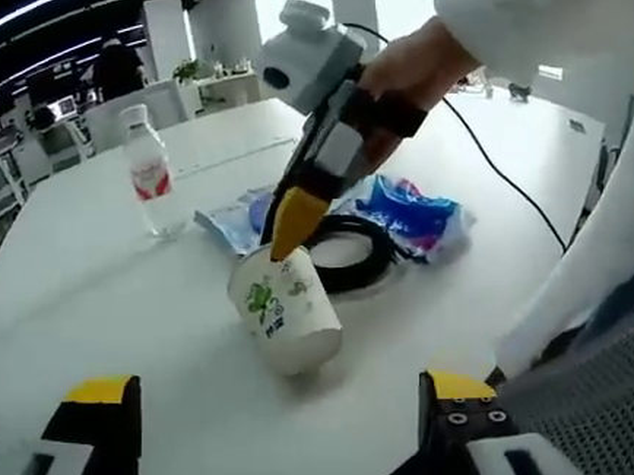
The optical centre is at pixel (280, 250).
Write the position of the white paper cup relative to the camera as x, y, z, in m, using the axes x forward, y right, z up.
(0.199, 0.001, -0.040)

With axes x forward, y right, z up, give the vector in m that goes from the camera to the bottle.
(0.329, -0.154, 0.095)

